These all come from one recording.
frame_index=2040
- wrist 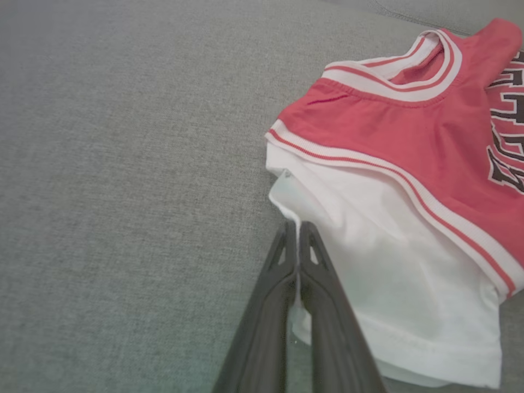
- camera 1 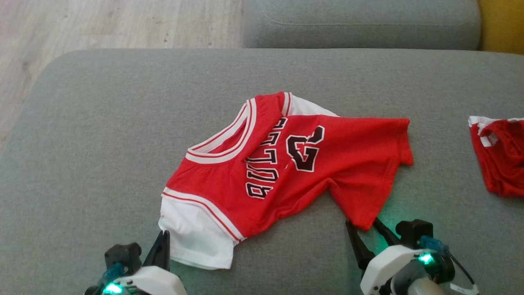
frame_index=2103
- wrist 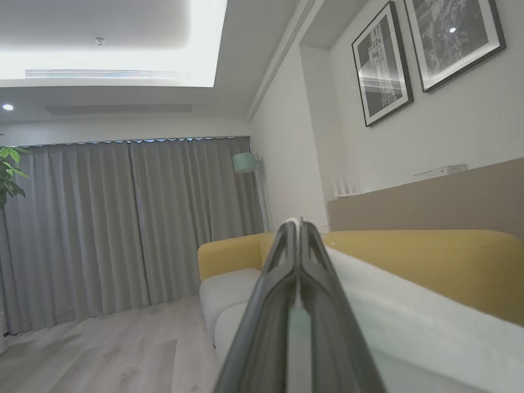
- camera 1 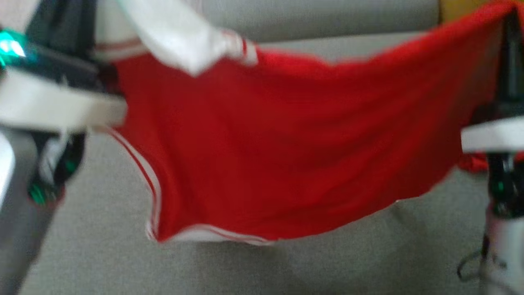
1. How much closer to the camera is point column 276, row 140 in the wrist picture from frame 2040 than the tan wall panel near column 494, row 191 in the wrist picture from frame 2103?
64.2 centimetres
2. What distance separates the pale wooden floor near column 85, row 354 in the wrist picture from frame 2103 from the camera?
209.1 centimetres
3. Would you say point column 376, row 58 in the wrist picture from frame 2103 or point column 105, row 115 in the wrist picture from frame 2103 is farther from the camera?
point column 105, row 115 in the wrist picture from frame 2103
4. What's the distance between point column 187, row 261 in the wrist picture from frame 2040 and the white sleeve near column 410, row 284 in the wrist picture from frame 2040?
10.6 centimetres
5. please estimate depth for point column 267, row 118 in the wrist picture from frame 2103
311.3 centimetres
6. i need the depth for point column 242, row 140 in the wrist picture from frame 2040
16.5 centimetres
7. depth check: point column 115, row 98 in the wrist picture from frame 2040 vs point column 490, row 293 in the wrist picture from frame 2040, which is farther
point column 115, row 98 in the wrist picture from frame 2040
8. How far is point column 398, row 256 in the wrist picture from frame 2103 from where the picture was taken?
89.0 centimetres
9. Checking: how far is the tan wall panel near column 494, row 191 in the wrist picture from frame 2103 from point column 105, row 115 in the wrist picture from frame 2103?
397.0 centimetres
